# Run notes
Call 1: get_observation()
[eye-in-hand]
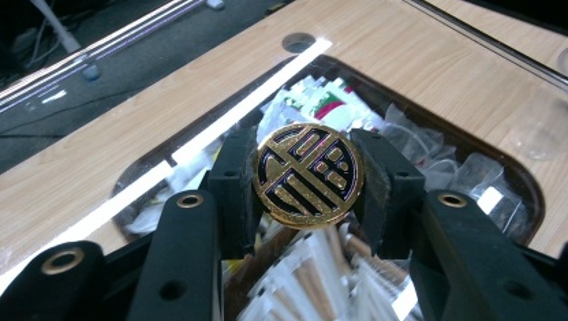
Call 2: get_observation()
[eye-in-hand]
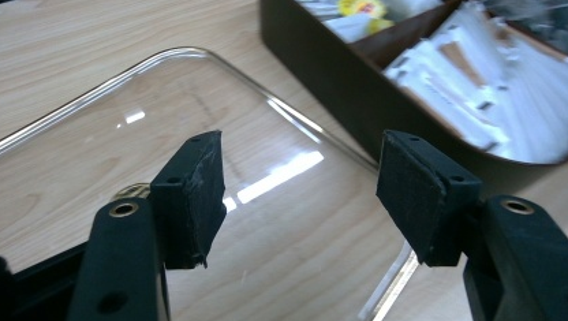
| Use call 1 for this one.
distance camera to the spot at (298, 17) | 18 inches |
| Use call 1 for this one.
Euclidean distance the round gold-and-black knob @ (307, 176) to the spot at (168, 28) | 72 inches |
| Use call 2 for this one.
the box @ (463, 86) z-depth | 7 inches |
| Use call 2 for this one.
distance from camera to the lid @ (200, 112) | 9 inches |
